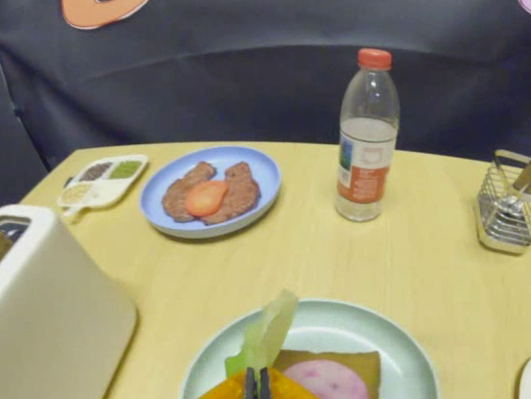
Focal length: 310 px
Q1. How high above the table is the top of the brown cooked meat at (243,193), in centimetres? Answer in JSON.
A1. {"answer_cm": 2.2}

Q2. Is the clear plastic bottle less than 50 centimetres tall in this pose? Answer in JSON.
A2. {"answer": true}

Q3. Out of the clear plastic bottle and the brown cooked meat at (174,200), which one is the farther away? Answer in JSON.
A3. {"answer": "brown cooked meat"}

